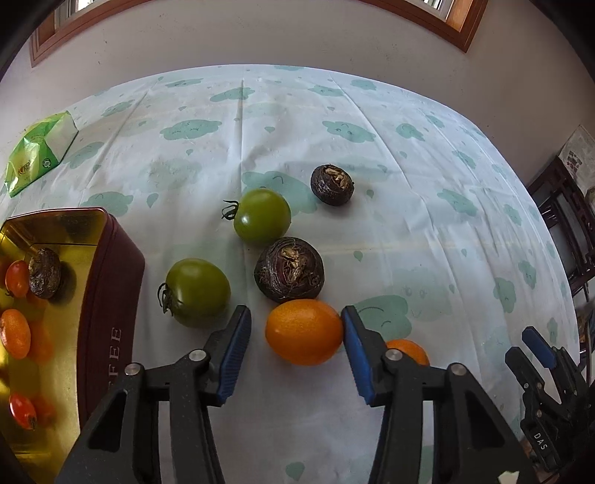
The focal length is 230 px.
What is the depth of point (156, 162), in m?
0.179
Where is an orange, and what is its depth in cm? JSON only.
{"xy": [304, 330], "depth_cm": 10.1}
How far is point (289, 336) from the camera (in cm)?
10.2
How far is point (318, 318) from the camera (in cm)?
10.4
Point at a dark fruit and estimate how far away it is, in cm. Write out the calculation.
Location: (288, 271)
Edge pixels: (254, 273), (323, 264)
Size in the image = sqrt((323 - 254)^2 + (273 - 264)^2) = 70 px
Physical size: about 4.0 cm
Distance = focal length * physical size / size in the image = 230 * 4.0 / 70 = 13.1 cm
